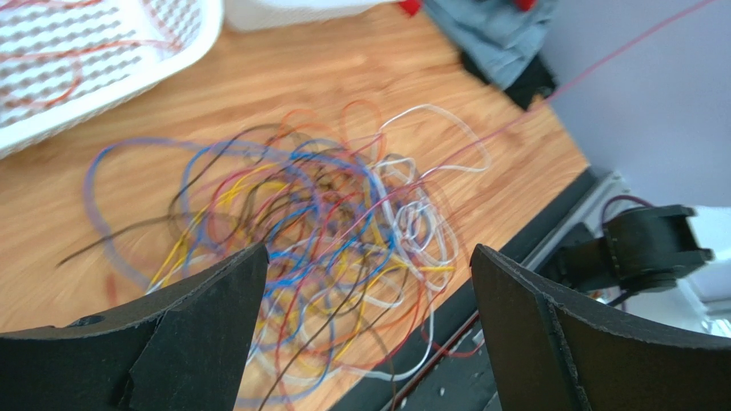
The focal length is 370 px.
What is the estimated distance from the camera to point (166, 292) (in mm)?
92

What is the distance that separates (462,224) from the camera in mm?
442

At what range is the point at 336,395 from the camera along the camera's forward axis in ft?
0.980

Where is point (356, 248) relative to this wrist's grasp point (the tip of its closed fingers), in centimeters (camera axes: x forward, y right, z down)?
(20.6, -1.3, 1.8)

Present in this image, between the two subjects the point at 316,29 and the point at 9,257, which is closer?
the point at 9,257

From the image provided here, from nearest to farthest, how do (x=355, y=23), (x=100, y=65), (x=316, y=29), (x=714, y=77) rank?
(x=100, y=65)
(x=316, y=29)
(x=355, y=23)
(x=714, y=77)

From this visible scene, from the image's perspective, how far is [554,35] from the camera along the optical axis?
0.656 metres

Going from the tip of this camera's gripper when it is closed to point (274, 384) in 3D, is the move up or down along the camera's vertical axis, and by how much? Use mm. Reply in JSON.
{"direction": "down", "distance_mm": 114}

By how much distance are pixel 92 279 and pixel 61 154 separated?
0.096 meters

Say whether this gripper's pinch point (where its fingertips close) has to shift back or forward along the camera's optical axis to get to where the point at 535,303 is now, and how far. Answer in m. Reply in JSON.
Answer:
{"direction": "back", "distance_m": 0.058}

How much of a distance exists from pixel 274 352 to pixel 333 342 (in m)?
0.050

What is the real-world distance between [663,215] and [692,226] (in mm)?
26

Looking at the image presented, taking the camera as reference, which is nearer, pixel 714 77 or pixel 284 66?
pixel 284 66

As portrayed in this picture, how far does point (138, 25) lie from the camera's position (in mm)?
319

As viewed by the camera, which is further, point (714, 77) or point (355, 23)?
point (714, 77)

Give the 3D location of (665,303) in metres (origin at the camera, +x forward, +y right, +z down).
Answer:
(0.597, 0.479, 0.154)

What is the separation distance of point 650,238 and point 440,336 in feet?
0.791

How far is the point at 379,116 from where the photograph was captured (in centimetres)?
44.2

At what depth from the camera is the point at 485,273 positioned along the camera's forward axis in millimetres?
132

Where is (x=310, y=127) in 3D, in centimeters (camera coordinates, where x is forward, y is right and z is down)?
(38.7, -6.2, -8.5)

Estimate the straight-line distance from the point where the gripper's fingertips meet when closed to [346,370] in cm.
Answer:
19.9

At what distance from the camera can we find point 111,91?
22.4 centimetres

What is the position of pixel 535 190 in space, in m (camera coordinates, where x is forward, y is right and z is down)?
(0.542, 0.242, -0.027)

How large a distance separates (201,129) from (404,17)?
1.199ft

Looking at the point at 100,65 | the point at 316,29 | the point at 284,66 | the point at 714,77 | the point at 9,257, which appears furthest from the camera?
the point at 714,77

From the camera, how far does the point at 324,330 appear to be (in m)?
0.313

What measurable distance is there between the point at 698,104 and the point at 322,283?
644mm
